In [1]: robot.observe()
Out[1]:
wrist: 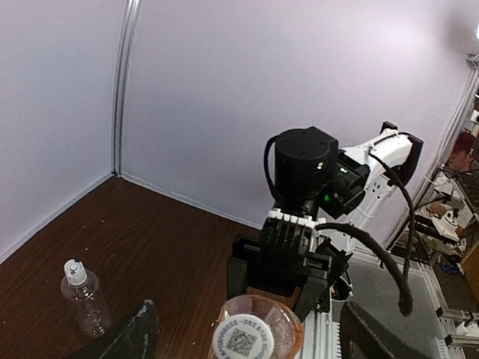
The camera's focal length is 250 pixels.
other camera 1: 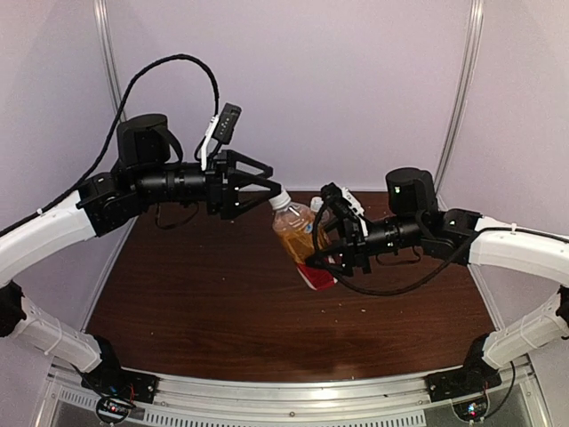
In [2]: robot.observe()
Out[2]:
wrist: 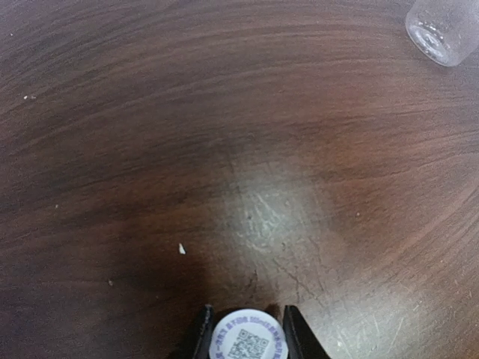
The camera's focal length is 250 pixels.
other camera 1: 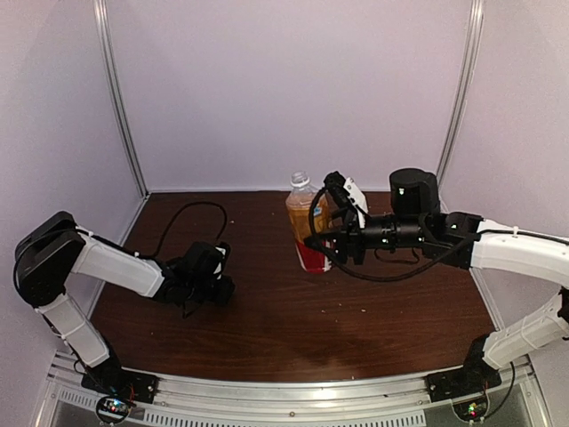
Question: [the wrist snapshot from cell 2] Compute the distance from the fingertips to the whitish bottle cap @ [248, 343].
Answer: 0.013 m.

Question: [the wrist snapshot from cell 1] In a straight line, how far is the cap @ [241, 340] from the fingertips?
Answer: 0.023 m.

